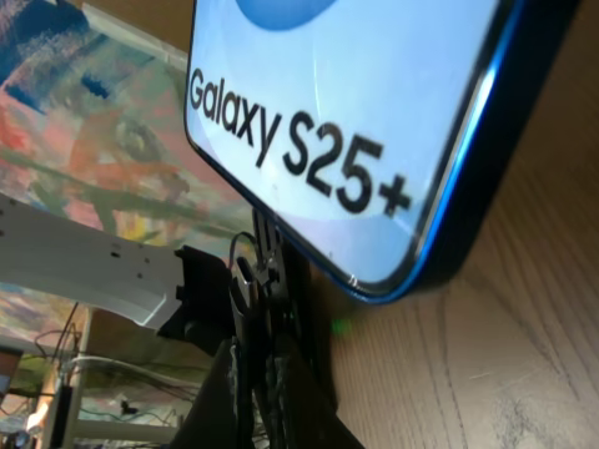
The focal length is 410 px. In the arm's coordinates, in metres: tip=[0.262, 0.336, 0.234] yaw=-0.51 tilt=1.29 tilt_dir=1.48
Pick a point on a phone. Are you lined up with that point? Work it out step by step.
Phone: pixel (362, 97)
Where the gripper would land, going straight down: right of the image
Offset right in the image ≈ 0.065 m (measured parallel to the ground, though from here the point appears left of the landing spot)
Offset up in the image ≈ 0.009 m
Image right, in the arm's axes = (cos(yaw), sin(yaw)) = (cos(-0.51), sin(-0.51)) = (0.873, -0.488)
Image up, in the arm's axes = (-sin(yaw), cos(yaw)) = (0.488, 0.873)
Move = offset right × image right + offset up × image up = 0.065 × (0.873, -0.488) + 0.009 × (0.488, 0.873) = (0.061, -0.024) m
Goal = tip + move = (0.262, 0.336) + (0.061, -0.024) = (0.323, 0.312) m
Distance to move = √(0.061² + (-0.024)²) = 0.066 m
Lined up (within 0.02 m)? 0.066 ≥ 0.02, so no
